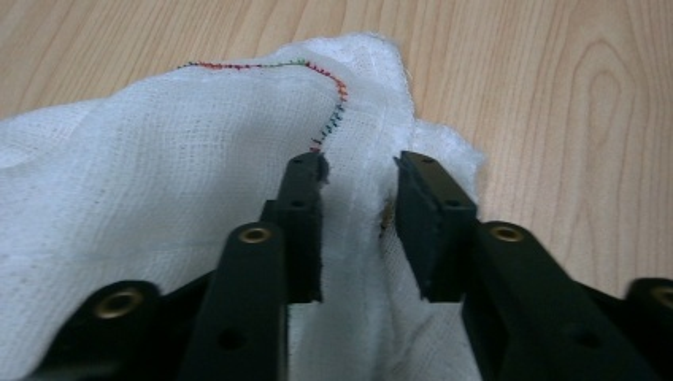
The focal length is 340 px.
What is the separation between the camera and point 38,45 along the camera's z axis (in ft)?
0.512

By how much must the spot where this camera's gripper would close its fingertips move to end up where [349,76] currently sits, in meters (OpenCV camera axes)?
(-0.005, -0.047, 0.010)

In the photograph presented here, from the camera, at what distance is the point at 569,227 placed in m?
0.108

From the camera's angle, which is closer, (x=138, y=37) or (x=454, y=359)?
(x=454, y=359)

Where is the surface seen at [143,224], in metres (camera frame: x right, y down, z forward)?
(-0.059, 0.011, 0.105)

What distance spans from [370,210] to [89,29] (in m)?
0.156

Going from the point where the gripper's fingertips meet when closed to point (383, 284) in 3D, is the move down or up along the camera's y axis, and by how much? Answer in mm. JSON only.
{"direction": "down", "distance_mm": 20}

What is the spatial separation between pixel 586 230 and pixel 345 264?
7.7 cm

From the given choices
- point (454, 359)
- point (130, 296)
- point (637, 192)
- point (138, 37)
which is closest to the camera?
point (130, 296)

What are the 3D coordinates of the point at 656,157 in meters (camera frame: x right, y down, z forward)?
(0.106, -0.011, 0.112)

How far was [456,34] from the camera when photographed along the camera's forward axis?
136 millimetres

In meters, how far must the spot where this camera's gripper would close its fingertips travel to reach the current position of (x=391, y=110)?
0.034

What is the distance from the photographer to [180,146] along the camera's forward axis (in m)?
0.107

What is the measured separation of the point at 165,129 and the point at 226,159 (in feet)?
0.071

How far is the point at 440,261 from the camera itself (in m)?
0.076

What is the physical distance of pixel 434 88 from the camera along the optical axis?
0.423ft

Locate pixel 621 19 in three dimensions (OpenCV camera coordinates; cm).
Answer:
(10.9, -6.5, 13.0)

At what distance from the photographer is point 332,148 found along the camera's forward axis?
11.0 cm

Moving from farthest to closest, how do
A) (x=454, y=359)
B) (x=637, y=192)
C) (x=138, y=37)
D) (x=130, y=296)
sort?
(x=138, y=37) > (x=637, y=192) > (x=454, y=359) > (x=130, y=296)

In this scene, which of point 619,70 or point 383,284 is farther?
point 619,70

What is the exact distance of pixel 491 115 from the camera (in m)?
0.123

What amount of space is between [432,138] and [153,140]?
88 millimetres

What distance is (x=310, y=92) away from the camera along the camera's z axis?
11.6 cm

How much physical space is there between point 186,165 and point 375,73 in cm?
7.2

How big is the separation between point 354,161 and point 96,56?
0.130 meters

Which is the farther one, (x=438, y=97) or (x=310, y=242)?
(x=438, y=97)

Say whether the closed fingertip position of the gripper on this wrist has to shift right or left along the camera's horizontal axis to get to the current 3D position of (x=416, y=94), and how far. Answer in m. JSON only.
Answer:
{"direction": "right", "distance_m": 0.019}
